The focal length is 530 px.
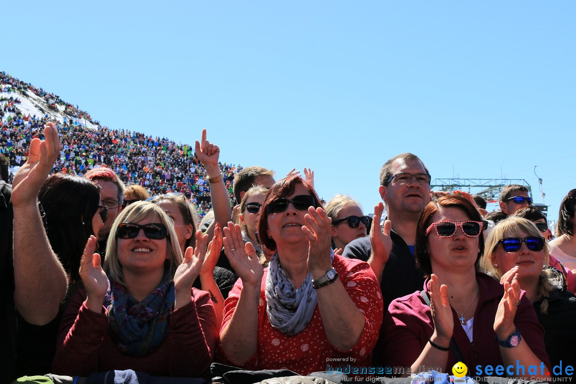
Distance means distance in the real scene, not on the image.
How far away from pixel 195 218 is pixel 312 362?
6.52 feet

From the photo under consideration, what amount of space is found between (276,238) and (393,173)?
1.83 meters

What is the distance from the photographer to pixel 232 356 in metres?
2.79

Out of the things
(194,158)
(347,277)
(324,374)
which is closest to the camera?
(324,374)

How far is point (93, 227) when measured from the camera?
3.33 metres

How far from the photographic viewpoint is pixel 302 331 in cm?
283

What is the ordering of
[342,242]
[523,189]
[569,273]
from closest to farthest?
[569,273], [342,242], [523,189]

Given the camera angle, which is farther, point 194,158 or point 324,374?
point 194,158

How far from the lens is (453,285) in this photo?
3025 millimetres

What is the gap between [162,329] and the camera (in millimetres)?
2906

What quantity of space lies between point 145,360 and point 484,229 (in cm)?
206

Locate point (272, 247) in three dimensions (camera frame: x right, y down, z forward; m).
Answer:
(-0.09, 0.34, 3.33)

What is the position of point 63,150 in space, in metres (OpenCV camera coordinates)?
(-14.53, -2.68, 34.66)

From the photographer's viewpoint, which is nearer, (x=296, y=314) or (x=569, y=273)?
(x=296, y=314)

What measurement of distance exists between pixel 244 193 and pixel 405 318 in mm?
2555

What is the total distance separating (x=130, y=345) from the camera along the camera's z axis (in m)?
2.87

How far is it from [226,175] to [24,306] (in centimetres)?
3224

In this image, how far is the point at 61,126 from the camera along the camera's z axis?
1805 inches

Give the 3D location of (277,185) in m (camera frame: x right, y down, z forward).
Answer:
(-0.06, -0.04, 3.18)

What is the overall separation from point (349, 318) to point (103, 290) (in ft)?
4.06

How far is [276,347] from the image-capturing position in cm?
282

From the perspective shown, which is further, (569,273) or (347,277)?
(569,273)

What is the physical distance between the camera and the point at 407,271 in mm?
3686
